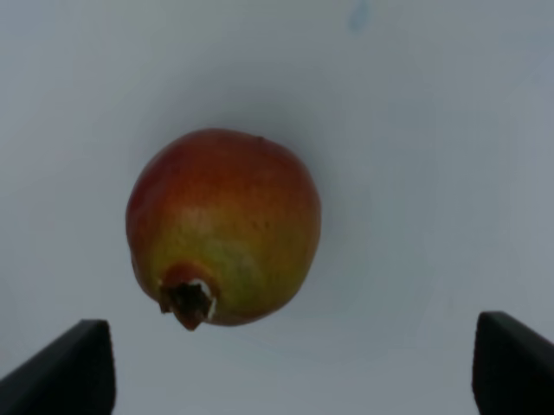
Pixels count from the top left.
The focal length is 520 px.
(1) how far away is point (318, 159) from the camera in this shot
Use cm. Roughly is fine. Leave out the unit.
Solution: 25
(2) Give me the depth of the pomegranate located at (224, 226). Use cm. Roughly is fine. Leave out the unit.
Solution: 18
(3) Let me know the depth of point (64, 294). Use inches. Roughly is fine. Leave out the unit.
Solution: 10
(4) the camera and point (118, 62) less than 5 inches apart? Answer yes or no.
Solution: no
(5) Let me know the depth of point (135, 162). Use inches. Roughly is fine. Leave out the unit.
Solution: 9
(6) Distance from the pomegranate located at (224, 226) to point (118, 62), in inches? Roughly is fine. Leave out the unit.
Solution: 4
